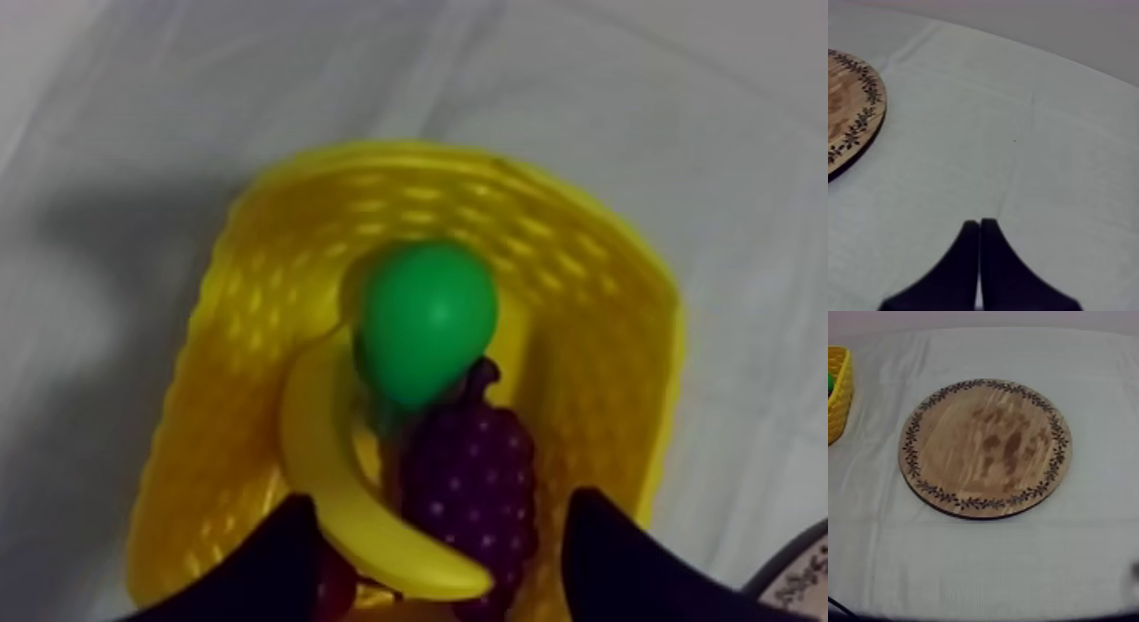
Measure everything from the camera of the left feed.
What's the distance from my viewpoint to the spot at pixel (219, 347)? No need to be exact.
24 cm from the camera.
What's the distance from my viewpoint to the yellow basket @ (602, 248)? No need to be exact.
26 cm from the camera.
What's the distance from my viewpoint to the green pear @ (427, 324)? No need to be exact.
27 cm from the camera.
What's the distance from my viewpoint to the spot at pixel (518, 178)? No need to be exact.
25 cm from the camera.
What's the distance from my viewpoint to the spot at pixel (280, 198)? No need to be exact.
25 cm from the camera.
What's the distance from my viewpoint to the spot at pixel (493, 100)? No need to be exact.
37 cm from the camera.
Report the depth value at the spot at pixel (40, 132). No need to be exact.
Its depth is about 35 cm.
